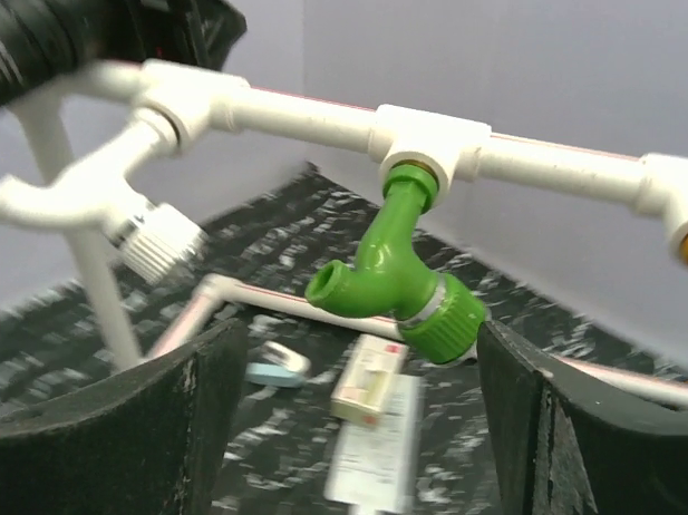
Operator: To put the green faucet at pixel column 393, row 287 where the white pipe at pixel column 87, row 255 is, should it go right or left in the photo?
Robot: left
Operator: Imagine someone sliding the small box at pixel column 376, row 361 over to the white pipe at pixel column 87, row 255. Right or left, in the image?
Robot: left
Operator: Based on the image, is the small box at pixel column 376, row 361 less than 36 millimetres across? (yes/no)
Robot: no
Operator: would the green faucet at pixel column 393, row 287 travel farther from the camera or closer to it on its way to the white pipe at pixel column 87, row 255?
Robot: farther
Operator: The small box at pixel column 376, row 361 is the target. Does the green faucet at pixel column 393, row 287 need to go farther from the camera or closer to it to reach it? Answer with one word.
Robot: farther
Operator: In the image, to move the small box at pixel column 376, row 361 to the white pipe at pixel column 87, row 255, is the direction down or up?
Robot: up
